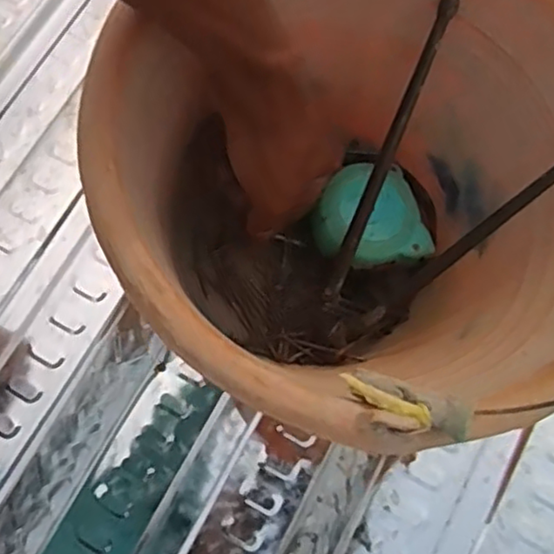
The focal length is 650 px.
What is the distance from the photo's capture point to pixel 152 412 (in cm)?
48.2

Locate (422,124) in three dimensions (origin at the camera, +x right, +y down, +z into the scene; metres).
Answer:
(0.102, -0.106, 0.454)

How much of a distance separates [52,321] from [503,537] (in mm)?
326

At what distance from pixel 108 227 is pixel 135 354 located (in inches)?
8.57

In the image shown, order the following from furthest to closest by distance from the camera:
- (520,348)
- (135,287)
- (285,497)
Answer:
(285,497) > (520,348) > (135,287)

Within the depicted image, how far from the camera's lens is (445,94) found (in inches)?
16.79

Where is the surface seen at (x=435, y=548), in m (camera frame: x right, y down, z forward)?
(0.097, 0.166, 0.402)

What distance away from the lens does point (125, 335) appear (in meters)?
0.46

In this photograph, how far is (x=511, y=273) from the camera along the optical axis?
15.87 inches

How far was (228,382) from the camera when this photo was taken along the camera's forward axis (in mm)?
264

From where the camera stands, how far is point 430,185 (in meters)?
0.48

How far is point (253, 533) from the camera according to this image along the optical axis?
0.45 m

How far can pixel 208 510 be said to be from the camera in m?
0.46

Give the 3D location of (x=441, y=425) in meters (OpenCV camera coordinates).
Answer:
(0.066, 0.060, 0.265)

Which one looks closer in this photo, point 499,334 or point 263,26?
point 263,26

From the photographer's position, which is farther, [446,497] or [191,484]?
[191,484]

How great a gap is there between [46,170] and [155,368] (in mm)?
167

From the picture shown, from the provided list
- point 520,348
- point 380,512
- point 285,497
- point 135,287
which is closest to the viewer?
point 135,287

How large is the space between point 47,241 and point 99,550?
0.22m

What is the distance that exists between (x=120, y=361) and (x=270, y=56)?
0.854ft

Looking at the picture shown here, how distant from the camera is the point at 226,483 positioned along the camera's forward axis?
462 mm

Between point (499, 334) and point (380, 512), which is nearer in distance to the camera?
point (499, 334)

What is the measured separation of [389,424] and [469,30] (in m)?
0.24
